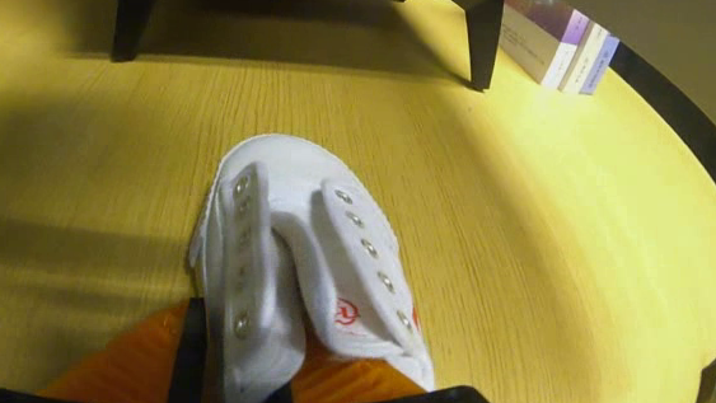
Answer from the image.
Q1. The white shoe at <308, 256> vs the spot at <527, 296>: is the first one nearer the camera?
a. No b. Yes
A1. b

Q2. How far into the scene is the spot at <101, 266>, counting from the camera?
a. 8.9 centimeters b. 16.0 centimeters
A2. b

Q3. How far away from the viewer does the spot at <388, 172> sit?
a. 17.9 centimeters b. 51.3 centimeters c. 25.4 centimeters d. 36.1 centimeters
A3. c

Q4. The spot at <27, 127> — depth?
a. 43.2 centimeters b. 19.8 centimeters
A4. b

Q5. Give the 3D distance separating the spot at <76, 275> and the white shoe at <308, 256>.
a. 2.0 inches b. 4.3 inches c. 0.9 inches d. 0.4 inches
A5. b

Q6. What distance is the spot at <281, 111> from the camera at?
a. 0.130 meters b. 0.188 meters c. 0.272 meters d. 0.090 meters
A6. c

